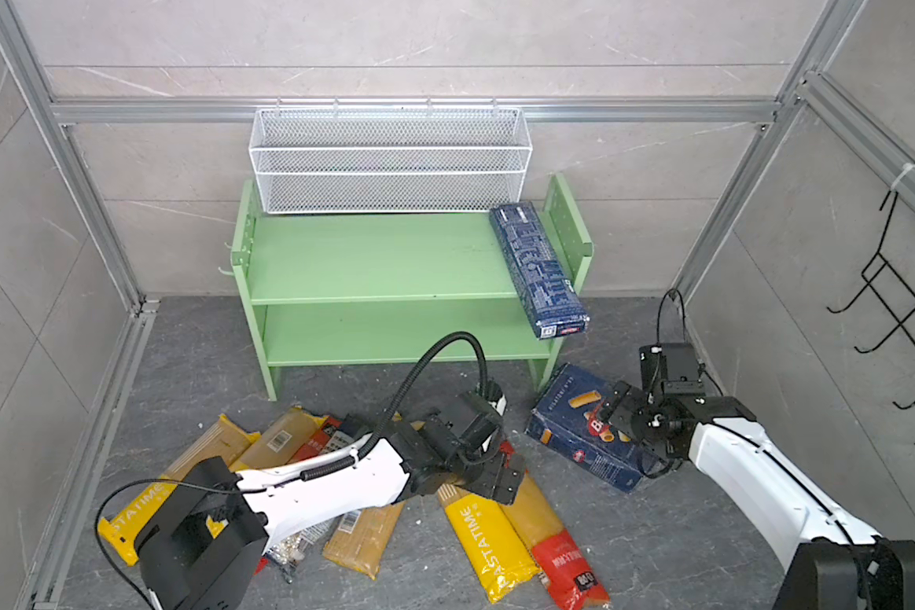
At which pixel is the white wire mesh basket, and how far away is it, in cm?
(295, 170), 101.9 cm
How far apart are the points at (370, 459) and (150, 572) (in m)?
0.221
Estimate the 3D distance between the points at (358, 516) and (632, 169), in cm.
77.5
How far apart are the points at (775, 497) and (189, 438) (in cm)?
85.2
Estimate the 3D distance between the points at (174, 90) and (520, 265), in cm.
61.8
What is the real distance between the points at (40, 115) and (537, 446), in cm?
98.4
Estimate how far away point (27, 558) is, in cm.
91.2
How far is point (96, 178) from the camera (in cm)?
105.1
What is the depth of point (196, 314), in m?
1.199
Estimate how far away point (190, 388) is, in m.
1.077
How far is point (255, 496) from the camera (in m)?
0.488
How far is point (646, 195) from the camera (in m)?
1.085
